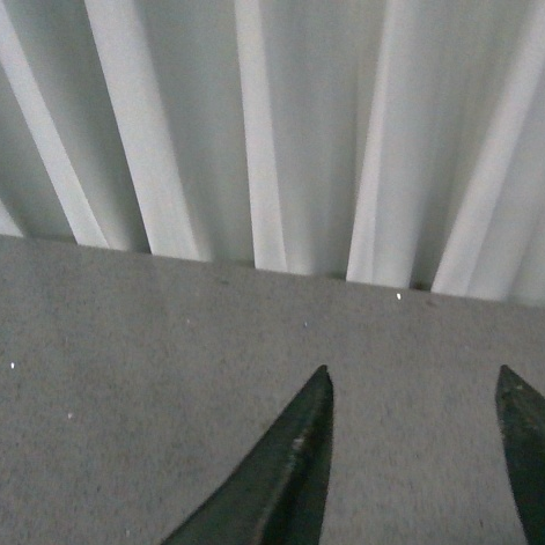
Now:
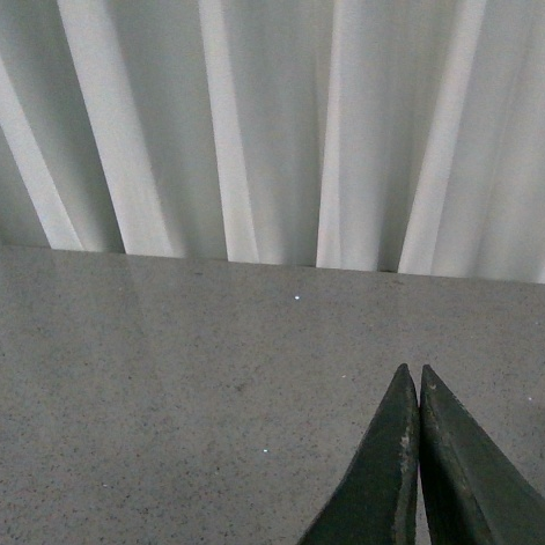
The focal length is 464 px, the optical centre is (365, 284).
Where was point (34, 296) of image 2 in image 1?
[57, 300]
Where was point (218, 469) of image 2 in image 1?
hidden
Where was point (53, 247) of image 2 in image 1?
[79, 242]
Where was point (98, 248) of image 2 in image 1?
[123, 246]
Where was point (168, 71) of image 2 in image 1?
[198, 70]
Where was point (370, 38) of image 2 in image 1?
[424, 52]
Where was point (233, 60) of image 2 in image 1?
[270, 68]
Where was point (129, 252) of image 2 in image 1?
[154, 253]
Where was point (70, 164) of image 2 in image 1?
[94, 160]
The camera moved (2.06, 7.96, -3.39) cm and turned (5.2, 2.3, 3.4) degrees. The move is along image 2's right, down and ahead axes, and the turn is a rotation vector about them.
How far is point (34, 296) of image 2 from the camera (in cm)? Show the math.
Match in image 1: (57, 300)
Lens distortion: small
Corrected for the turn = (57, 300) rotated by (-5.2, -2.3, -3.4) degrees = (29, 363)
Shift in y = 363 - 296 = 67 px
Pixels from centre = 363 - 284 = 79 px
Depth = (focal length * move down - pixels from centre * move ahead) / shift = (464 * 7.96 - 79 * (-3.39)) / 67 = (3693.44 - (-267.81)) / 67 = 3961.25 / 67 = 59.1 cm
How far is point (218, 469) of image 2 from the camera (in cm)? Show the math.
Match in image 1: hidden, so can't triangulate
Depth ~ 38.3 cm
